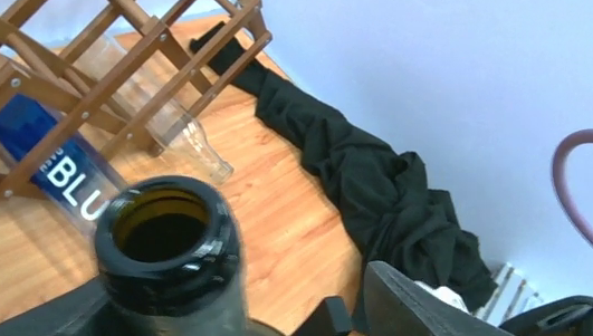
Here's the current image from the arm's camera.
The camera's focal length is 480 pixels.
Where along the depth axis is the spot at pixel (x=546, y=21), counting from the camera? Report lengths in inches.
28.5 in
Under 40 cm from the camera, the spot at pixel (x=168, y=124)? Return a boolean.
False
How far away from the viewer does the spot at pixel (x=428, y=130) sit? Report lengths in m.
0.885 m
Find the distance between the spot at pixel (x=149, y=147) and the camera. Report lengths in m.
0.652 m
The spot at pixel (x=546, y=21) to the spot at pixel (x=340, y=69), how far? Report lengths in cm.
35.2 cm
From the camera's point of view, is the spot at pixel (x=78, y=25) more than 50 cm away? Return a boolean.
True
